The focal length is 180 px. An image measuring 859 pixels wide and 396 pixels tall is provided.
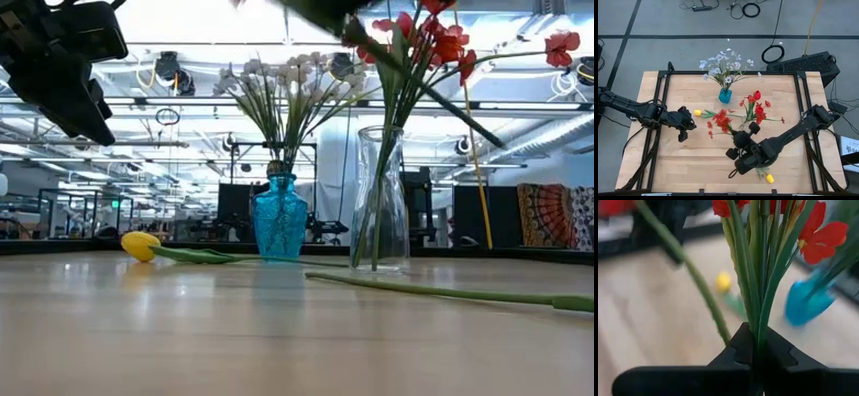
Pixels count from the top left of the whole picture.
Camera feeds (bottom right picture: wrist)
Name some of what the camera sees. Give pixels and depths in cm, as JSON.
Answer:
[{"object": "red blooms", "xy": [821, 237], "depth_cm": 9.4}]

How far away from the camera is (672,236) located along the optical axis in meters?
0.27

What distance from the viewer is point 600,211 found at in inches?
8.23

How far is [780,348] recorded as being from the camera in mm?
70

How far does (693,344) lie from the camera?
0.32m

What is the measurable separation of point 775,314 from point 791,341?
0.228 ft

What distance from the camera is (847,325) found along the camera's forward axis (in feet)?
1.35

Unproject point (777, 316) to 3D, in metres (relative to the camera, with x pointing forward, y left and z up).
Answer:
(0.394, -0.111, -0.043)

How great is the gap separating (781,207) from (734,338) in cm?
6.7

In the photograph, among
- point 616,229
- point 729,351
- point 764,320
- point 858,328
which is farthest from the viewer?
point 616,229

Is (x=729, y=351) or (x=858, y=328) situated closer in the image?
(x=729, y=351)

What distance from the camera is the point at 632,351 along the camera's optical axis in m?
0.29

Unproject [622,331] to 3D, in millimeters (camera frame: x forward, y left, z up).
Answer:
(314, 182, -59)

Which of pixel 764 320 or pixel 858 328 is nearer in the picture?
pixel 764 320

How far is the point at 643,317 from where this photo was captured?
0.34 metres

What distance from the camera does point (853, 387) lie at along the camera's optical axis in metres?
0.03

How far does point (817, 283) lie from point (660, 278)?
33.7 cm

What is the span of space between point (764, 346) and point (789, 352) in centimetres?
1.6
